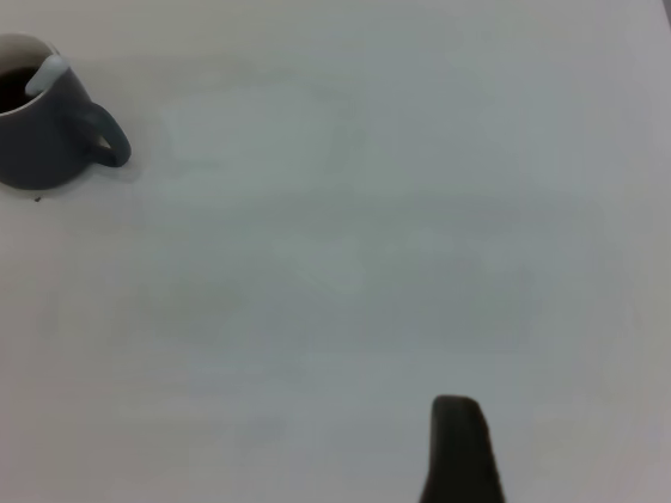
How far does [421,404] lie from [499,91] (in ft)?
0.927

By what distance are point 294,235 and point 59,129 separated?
0.186 meters

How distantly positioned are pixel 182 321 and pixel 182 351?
22 millimetres

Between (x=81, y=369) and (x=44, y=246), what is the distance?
10.6cm

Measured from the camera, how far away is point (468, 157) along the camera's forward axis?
0.580m

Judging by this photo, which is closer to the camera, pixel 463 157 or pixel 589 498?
pixel 589 498

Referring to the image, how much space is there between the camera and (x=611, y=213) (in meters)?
0.554

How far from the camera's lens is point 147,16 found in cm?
65.8

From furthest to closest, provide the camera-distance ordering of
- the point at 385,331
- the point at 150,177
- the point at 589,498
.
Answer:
the point at 150,177 > the point at 385,331 > the point at 589,498

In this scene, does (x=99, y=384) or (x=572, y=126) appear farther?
(x=572, y=126)

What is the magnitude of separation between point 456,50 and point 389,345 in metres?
0.284

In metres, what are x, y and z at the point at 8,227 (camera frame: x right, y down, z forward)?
(-0.245, -0.018, 0.551)

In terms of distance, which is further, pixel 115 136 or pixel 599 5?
pixel 599 5

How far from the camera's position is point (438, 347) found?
1.646ft

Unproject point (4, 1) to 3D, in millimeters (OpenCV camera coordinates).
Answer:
(-302, -228, 668)

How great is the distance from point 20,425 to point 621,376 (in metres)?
0.396

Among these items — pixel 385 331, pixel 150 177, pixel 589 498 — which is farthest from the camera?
pixel 150 177

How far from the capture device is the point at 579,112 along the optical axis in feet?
1.973

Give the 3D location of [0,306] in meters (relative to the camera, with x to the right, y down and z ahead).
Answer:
(-0.236, 0.039, 0.519)

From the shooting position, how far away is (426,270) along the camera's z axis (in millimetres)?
531

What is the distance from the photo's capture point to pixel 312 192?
565 mm

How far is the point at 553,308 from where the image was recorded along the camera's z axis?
516mm

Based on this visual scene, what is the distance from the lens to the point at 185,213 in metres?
0.556
